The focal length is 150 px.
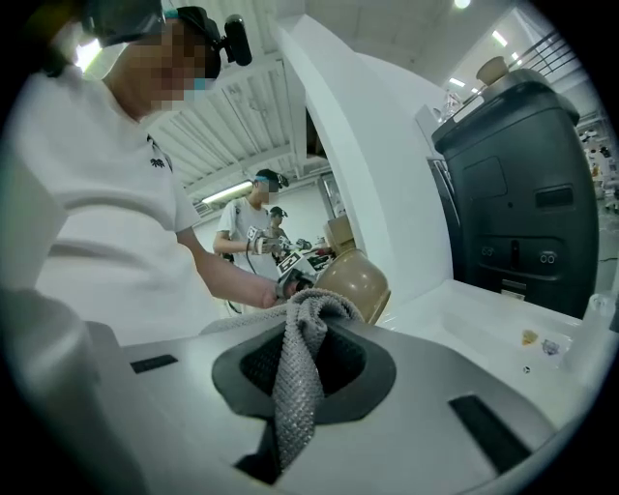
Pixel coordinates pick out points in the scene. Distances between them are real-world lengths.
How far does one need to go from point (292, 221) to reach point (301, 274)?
311.2 cm

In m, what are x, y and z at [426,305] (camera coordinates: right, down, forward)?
(0.349, 0.187, 0.347)

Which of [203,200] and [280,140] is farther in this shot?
[203,200]

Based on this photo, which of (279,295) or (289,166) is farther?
(289,166)

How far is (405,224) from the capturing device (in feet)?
1.254

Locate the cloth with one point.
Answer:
(295, 387)

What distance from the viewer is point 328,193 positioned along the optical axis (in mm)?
2196

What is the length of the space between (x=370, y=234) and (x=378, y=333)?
0.482 meters

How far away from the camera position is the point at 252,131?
1789mm

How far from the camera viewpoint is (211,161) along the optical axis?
2074mm

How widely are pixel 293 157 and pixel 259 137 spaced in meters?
0.782

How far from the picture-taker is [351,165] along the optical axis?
472 mm

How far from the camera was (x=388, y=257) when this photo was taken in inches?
16.57

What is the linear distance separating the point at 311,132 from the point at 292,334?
2695 mm

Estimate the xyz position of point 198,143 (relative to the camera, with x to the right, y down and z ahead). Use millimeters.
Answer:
(-1603, -1457, 1559)

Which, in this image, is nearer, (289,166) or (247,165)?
(247,165)

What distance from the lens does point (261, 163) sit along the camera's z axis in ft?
8.073

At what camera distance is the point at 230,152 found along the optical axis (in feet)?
6.753
